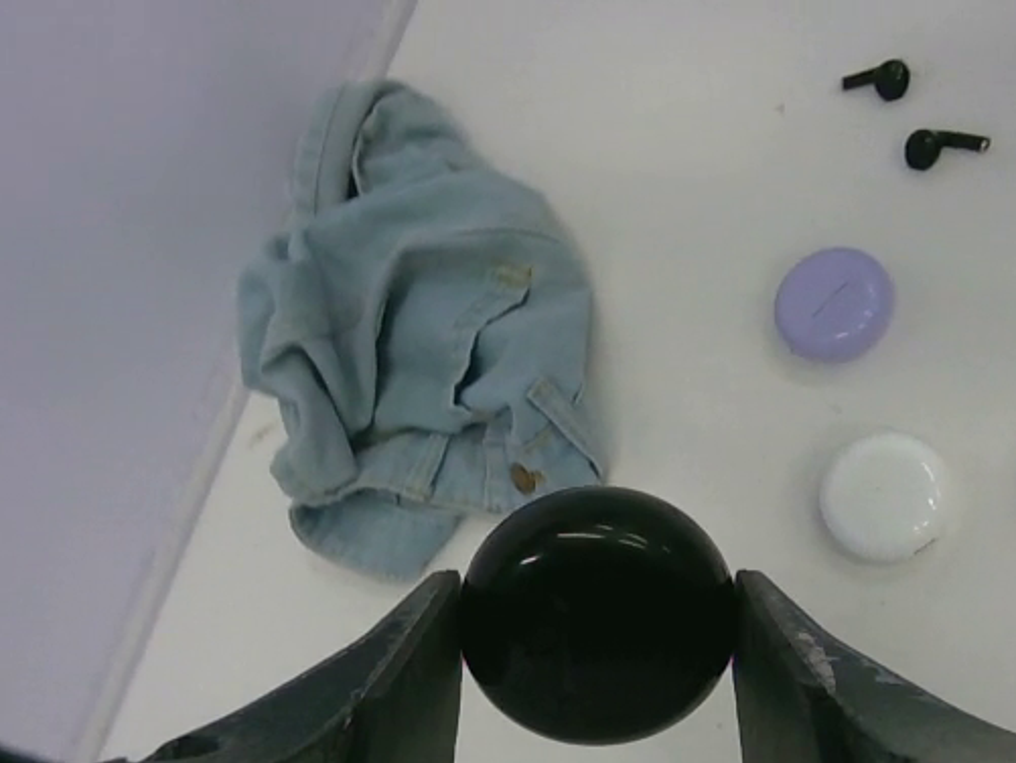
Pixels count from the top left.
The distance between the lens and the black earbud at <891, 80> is fourteen inches.
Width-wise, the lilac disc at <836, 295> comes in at two inches.
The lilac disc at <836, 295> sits thirteen inches from the camera.
